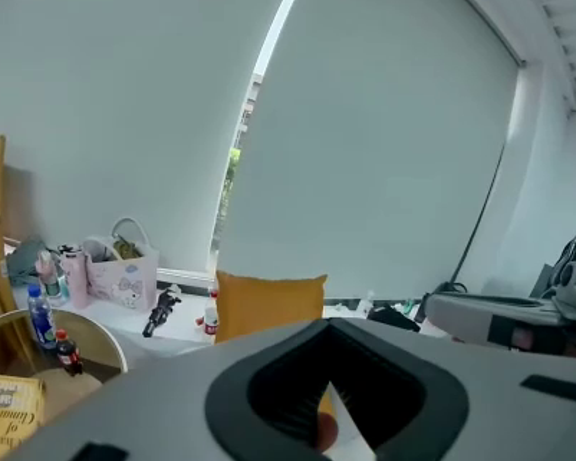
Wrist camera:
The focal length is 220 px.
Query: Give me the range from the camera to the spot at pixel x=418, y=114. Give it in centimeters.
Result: around 90.7 centimeters
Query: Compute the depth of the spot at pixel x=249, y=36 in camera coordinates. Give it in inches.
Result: around 26.7 inches
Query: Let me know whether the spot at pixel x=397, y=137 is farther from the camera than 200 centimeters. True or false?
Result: false
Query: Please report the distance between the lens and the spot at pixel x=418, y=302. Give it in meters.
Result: around 1.376 meters
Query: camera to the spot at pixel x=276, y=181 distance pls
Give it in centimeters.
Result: around 88.6 centimeters
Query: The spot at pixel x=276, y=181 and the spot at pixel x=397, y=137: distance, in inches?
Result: around 25.3 inches
